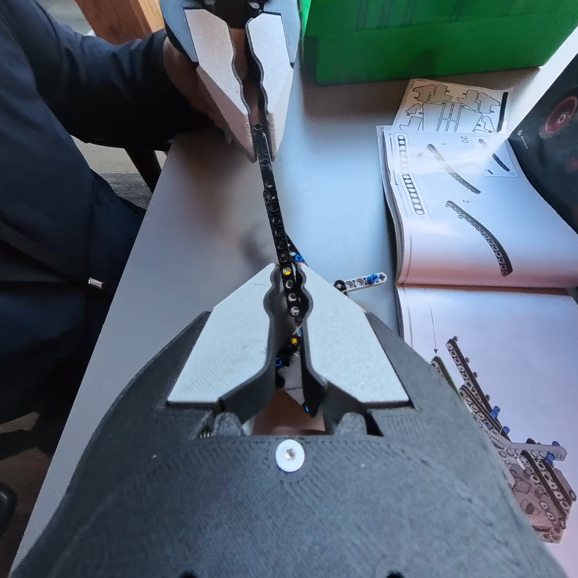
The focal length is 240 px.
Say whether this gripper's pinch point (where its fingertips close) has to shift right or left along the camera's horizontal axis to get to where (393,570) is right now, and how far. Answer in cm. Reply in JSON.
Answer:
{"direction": "right", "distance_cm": 1.6}

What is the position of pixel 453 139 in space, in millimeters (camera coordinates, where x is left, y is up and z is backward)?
(-171, 156, -252)

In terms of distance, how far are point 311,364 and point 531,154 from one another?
301mm

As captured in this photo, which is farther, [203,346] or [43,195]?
[43,195]

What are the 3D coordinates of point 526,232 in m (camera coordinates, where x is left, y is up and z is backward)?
(-0.179, 0.043, -0.184)

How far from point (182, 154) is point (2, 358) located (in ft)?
0.835

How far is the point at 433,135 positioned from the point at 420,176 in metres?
0.067

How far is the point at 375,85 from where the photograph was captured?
0.296 meters

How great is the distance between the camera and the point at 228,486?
4.5 cm

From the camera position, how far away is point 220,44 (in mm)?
157

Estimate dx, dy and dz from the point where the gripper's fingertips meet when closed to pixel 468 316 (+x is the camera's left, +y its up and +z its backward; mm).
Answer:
(-135, -34, -29)

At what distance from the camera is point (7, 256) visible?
0.205 metres

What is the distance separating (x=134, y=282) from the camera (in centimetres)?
21.7

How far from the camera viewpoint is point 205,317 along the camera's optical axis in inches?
3.65

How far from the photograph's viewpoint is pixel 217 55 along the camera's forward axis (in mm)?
155

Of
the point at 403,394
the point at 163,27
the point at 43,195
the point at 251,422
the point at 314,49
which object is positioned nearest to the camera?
the point at 403,394

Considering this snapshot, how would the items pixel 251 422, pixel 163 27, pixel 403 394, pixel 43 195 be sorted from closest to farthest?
1. pixel 403 394
2. pixel 251 422
3. pixel 43 195
4. pixel 163 27

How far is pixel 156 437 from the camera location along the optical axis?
0.185 feet

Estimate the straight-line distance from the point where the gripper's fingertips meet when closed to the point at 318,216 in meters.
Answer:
0.100

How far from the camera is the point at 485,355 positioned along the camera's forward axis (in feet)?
0.565

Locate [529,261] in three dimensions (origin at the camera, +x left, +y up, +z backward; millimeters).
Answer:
(-173, 20, -175)

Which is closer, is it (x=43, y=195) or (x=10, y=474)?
(x=43, y=195)

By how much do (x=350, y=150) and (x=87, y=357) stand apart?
0.377 meters

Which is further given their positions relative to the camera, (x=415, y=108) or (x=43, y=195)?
(x=415, y=108)

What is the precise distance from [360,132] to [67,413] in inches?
20.42

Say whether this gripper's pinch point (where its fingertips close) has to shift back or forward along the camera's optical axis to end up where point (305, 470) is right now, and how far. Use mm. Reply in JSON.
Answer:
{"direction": "back", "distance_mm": 105}

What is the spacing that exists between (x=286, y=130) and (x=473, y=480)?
0.320 meters
